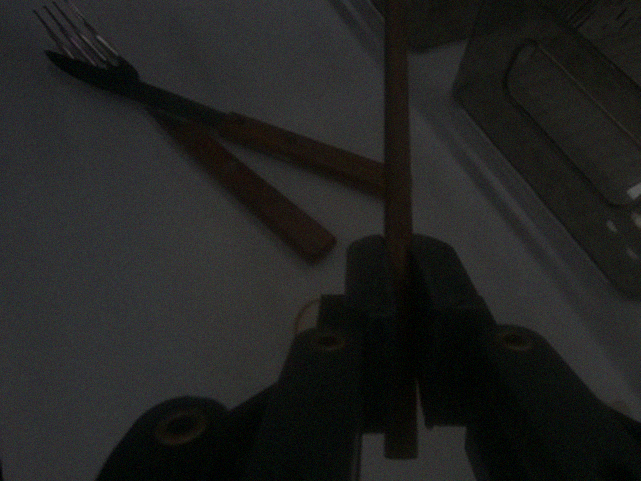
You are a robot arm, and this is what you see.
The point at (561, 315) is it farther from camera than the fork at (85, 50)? No.
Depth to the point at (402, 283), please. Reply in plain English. The z-distance from the camera to the point at (402, 283) is 8.5 centimeters.
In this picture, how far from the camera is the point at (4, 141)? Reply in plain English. The camera depth at the point at (4, 141) is 22.2 centimeters.
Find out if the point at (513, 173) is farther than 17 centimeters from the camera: Yes.
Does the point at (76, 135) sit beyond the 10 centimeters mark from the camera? Yes.
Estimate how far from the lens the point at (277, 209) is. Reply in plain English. From the lens, the point at (277, 209) is about 19.6 centimeters away.
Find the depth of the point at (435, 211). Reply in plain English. From the viewpoint of this photo, the point at (435, 211) is 21.0 centimeters away.
